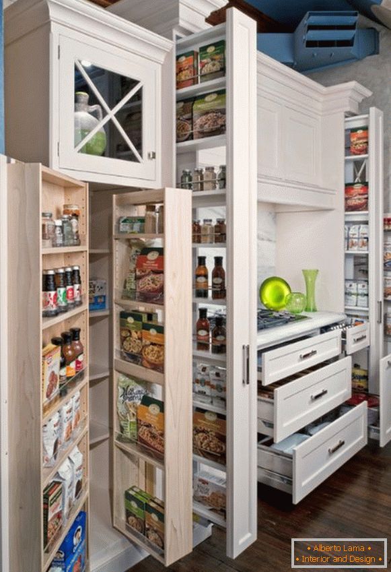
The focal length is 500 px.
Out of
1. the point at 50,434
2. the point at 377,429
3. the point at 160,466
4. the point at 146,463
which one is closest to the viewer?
the point at 50,434

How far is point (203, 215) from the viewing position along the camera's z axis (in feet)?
9.21

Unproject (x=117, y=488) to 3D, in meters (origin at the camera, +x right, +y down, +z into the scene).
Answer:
(-0.34, 0.89, 2.21)

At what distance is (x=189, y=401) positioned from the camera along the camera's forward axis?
1.97 m

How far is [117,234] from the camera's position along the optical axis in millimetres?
2125

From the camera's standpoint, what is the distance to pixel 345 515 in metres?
2.52

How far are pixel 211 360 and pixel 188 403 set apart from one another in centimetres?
29

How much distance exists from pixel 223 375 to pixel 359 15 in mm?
2862

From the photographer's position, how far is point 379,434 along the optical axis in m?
3.40

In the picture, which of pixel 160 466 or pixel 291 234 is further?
pixel 291 234

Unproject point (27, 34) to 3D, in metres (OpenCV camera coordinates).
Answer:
(-0.63, -0.94, 1.89)

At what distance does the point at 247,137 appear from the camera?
6.87 ft

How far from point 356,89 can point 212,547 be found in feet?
9.66

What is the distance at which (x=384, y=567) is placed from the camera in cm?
213

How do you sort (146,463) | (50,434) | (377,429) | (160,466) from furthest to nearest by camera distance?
(377,429), (146,463), (160,466), (50,434)

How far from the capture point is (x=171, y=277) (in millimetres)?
1859

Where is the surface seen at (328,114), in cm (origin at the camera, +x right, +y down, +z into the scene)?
(94, -120, 353)

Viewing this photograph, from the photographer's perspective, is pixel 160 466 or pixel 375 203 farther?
pixel 375 203

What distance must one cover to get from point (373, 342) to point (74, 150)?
8.41 feet

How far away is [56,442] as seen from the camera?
1.63m

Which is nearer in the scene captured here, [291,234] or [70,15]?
[70,15]

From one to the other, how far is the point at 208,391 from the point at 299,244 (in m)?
1.84

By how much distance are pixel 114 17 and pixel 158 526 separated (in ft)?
6.46
